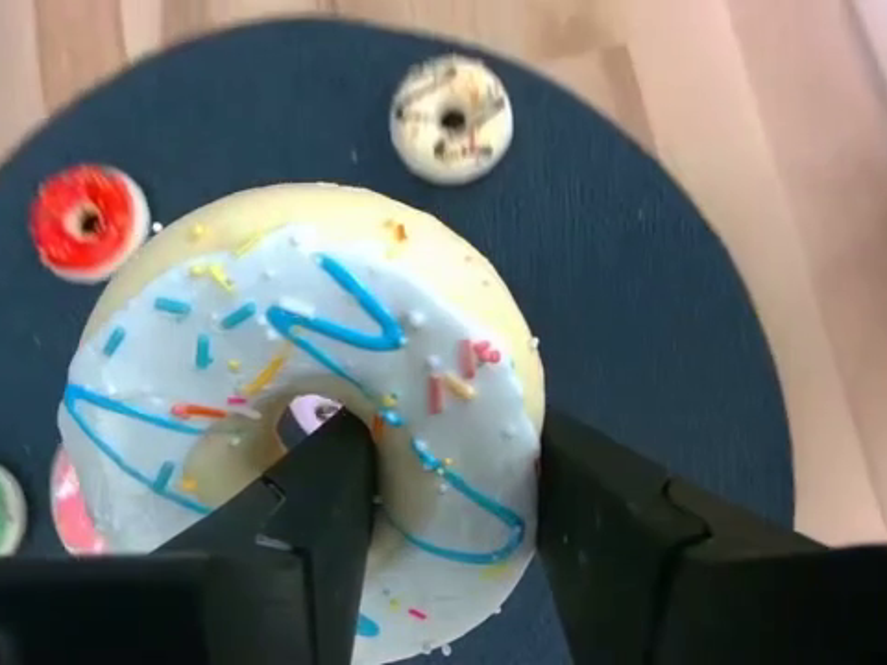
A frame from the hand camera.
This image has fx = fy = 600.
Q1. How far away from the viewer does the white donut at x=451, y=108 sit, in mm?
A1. Depth: 239 mm.

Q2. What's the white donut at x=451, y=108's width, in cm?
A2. Around 4.9 cm, I'd say.

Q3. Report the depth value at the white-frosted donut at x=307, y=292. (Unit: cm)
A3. About 8.1 cm from the camera.

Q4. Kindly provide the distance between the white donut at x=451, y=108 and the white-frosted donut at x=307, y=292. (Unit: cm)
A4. My estimate is 18.2 cm.

